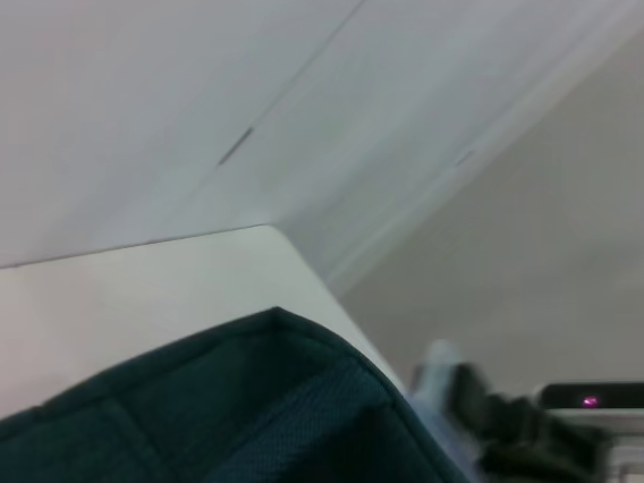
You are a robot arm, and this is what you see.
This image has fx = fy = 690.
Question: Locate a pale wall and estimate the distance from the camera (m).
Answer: (130, 78), 0.4 m

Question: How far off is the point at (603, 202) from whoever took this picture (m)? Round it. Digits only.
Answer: 1.5

